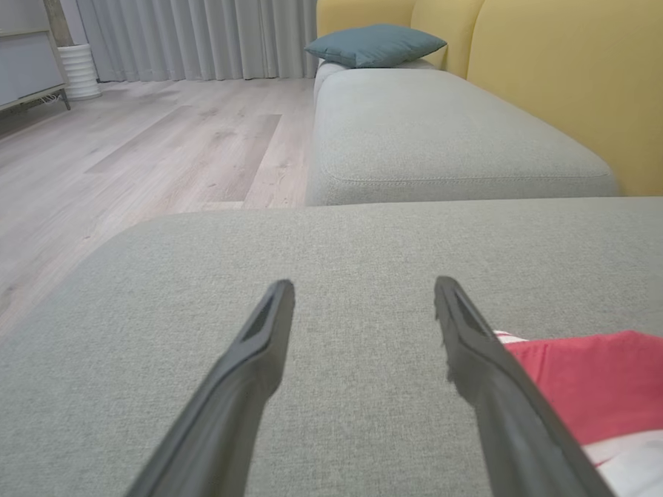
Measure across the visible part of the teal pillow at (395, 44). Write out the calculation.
Real size ≈ 65.4 cm
Endpoints: (305, 48), (446, 43)
Size in pixels = √((446 - 305)² + (48 - 43)²) = 141 px
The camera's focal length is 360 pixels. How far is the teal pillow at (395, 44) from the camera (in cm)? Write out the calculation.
Distance = focal length × real size / size in pixels = 360 × 65.4 / 141 = 167.0 cm
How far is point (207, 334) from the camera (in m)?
0.26
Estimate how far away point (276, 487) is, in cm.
17.6
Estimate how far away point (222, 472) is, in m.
0.06
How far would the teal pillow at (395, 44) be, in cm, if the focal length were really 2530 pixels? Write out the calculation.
Distance = focal length × real size / size in pixels = 2530 × 65.4 / 141 = 1173.5 cm
